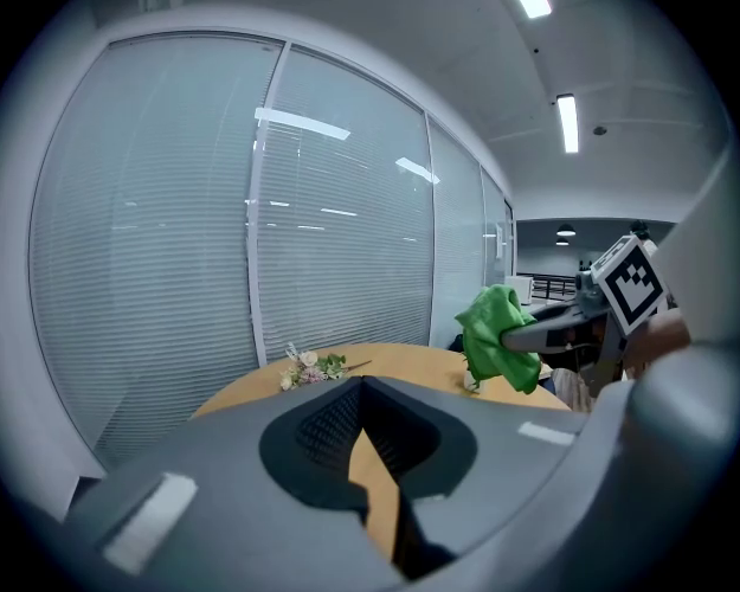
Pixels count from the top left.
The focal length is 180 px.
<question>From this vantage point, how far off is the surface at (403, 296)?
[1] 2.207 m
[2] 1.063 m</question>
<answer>2</answer>
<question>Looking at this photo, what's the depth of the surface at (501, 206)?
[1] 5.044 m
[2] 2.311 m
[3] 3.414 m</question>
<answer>2</answer>
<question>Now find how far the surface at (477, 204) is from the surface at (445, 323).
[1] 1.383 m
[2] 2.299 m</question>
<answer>1</answer>
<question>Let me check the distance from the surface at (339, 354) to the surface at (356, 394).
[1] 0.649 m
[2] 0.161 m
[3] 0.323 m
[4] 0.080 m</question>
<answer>1</answer>
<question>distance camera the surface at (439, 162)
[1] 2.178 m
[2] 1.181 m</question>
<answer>2</answer>
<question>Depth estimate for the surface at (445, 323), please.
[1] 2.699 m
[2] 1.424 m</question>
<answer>2</answer>
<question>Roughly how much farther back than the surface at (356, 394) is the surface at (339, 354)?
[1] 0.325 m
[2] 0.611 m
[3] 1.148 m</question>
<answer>2</answer>
